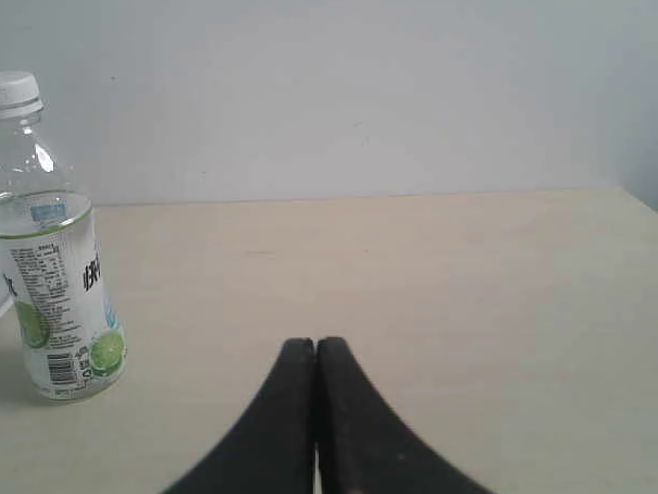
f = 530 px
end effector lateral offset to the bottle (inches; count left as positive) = 6.2
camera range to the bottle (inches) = 13.1
